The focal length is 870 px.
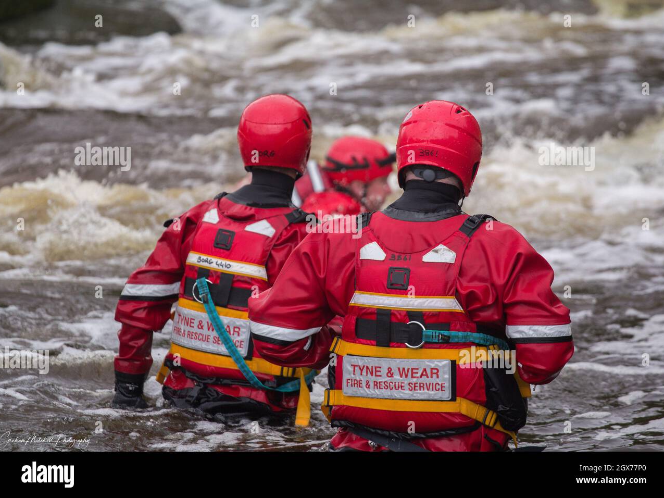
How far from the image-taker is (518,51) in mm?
18195

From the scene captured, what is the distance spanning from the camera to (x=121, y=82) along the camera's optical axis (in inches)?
628

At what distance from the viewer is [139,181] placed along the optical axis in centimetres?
1061

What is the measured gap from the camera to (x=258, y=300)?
3323mm

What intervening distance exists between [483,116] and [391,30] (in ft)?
24.3

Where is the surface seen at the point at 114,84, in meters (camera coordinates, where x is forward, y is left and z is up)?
(15.80, 3.95, 2.99)

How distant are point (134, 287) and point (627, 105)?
12199 millimetres

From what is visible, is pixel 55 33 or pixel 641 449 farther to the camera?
pixel 55 33

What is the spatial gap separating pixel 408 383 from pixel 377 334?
210 mm

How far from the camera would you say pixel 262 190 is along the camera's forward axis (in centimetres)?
441

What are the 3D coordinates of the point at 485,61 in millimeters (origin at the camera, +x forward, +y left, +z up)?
(17337, -3056, 3737)

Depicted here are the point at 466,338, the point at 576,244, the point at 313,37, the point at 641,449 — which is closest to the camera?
the point at 466,338

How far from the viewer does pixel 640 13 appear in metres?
22.4

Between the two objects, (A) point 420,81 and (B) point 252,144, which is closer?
(B) point 252,144

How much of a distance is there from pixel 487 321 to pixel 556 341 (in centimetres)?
26

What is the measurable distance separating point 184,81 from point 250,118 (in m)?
12.1

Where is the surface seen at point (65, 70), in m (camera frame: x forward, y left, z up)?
(16.10, 4.94, 3.31)

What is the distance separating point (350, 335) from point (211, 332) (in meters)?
1.20

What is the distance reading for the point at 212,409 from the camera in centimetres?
434

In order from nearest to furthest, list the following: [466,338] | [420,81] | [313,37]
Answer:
[466,338]
[420,81]
[313,37]

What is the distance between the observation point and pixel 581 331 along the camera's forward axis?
6980mm

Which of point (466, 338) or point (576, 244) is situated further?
point (576, 244)

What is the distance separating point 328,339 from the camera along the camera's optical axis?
348 cm
